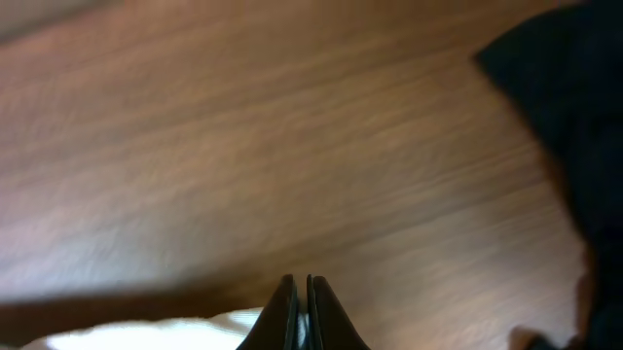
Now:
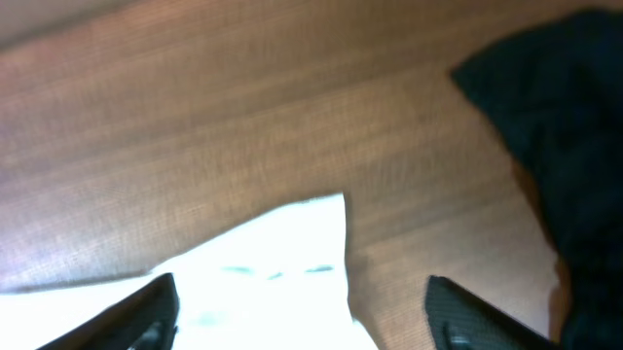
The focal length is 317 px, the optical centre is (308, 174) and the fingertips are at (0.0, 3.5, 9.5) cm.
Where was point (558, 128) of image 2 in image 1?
[589, 113]
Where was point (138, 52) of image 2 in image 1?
[155, 37]
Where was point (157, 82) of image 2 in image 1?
[173, 68]
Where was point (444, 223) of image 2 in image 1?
[470, 210]
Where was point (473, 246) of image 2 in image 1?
[497, 234]
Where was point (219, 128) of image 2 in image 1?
[238, 115]
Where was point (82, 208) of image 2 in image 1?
[101, 195]
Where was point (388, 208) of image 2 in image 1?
[411, 195]
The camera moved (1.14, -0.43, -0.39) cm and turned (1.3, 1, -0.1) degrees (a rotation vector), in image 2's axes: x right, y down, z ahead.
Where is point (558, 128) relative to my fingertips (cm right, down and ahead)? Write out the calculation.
Match in image 1: (589, 113)
Lens distortion: small
With the camera's turn undone = (589, 113) rotated by (-1.3, -1, 0.1) degrees = (578, 122)
Disparity in x = 578 − 558 = 20 px
Pixels from centre = 578 − 308 = 270 px
Depth = (focal length × move right − pixels from centre × move ahead) ÷ disparity = (317 × 1.14 − 270 × (-0.39)) ÷ 20 = (361.38 − (-105.3)) ÷ 20 = 466.68 ÷ 20 = 23.3 cm
Right of the camera ≈ 18.6 cm
Down from the camera ≈ -3.4 cm
Offset = (right, down, depth) − fingertips = (18.6, -3.4, 23.3) − (0.0, 3.5, 9.5) = (18.6, -6.9, 13.8) cm
Would the fingertips close on that exact spot? no
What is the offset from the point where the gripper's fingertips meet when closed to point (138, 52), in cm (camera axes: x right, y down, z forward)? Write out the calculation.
Match in image 1: (155, 37)
Lens distortion: small
With the camera's turn undone = (155, 37) rotated by (-1.3, -1, 0.1) degrees = (150, 44)
Disparity in x = 150 − 138 = 12 px
Pixels from centre = 150 − 308 = -158 px
Depth = (focal length × move right − pixels from centre × move ahead) ÷ disparity = (317 × 1.14 − (-158) × (-0.39)) ÷ 12 = (361.38 − 61.62) ÷ 12 = 299.76 ÷ 12 = 25.0 cm
Right of the camera ≈ -13.6 cm
Down from the camera ≈ -9.7 cm
Offset = (right, down, depth) − fingertips = (-13.6, -9.7, 25.0) − (0.0, 3.5, 9.5) = (-13.6, -13.2, 15.5) cm
Would the fingertips close on that exact spot? no
